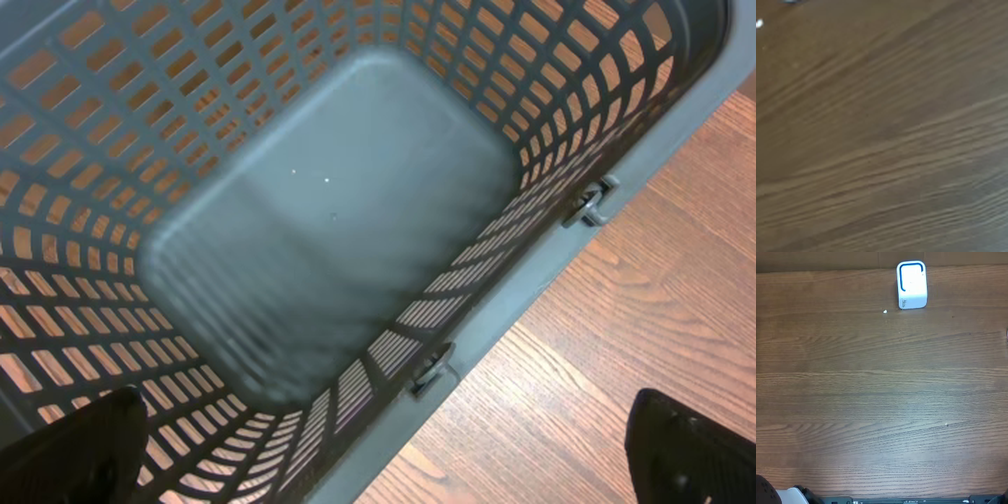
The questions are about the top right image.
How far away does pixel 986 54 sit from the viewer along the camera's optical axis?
518mm

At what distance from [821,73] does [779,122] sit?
0.073m

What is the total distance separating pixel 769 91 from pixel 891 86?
0.161 metres

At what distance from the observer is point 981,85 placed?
0.511 m

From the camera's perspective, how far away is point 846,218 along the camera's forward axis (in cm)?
55.0

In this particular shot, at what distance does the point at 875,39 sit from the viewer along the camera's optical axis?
0.588 m

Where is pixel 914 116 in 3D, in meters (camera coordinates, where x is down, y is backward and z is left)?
(-0.010, -0.540, -0.035)

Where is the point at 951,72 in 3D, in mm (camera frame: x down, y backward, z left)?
(-55, -532, -72)

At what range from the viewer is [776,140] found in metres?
0.620

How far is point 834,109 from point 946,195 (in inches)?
6.56

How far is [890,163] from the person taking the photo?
54.0 centimetres

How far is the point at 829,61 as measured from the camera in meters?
0.612

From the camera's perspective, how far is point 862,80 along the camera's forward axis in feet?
1.914

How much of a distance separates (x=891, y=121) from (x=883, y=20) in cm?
11.9

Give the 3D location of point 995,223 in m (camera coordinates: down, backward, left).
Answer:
(0.088, -0.471, -0.103)

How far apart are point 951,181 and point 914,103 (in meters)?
0.093

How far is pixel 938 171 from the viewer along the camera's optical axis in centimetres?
51.2

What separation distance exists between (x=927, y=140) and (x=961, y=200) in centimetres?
7.1
